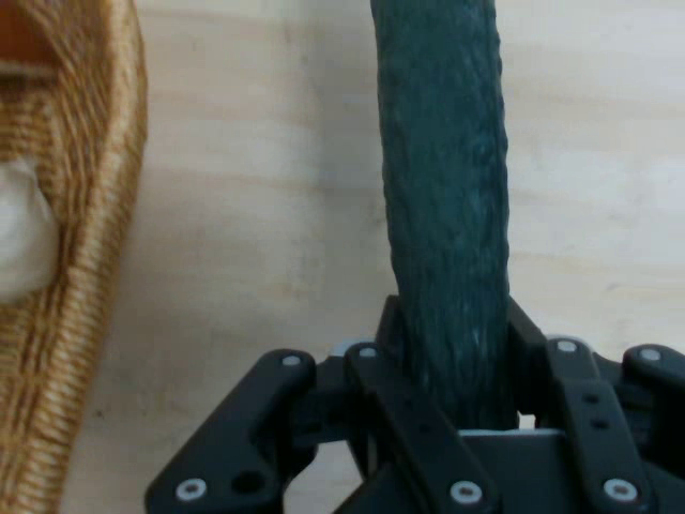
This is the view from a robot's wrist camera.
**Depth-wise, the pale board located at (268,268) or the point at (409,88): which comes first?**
point at (409,88)

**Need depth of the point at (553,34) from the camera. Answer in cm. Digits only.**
29.7

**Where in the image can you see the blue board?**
No blue board in this image

